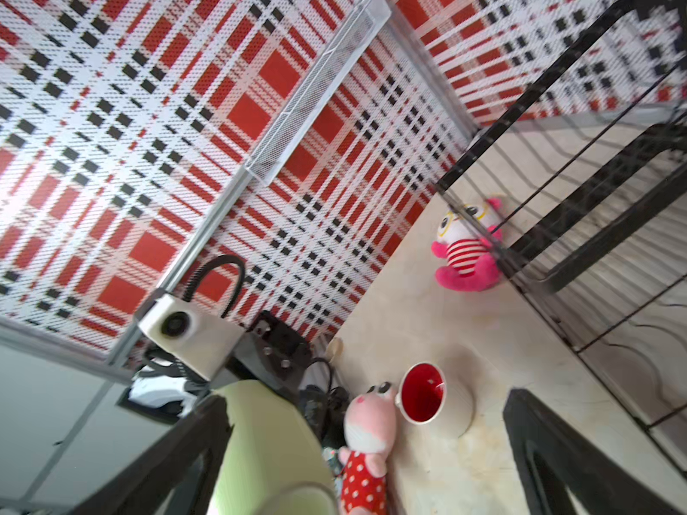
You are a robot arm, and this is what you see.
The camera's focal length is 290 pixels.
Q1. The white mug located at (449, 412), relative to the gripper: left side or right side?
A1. right

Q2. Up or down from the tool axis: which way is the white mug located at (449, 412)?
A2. down

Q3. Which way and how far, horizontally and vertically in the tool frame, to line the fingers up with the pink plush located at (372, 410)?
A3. right 0.9 centimeters, then down 35.0 centimeters

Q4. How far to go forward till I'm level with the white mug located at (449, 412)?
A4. 20.5 centimeters

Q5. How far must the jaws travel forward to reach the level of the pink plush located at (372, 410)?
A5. 26.2 centimeters

